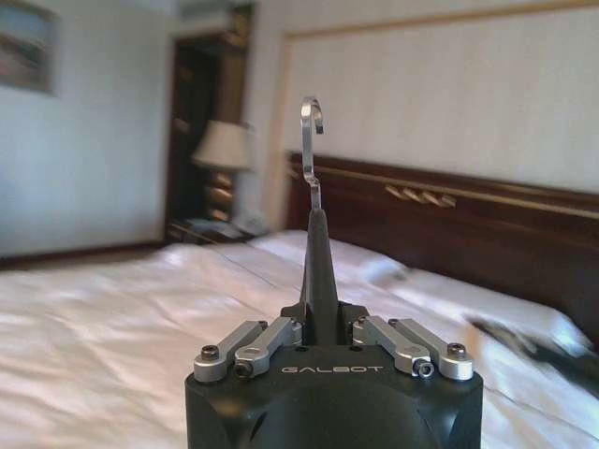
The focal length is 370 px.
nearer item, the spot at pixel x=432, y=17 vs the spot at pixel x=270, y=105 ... spot at pixel x=432, y=17
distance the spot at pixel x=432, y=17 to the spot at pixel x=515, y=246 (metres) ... 1.26
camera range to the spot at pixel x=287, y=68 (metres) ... 2.59
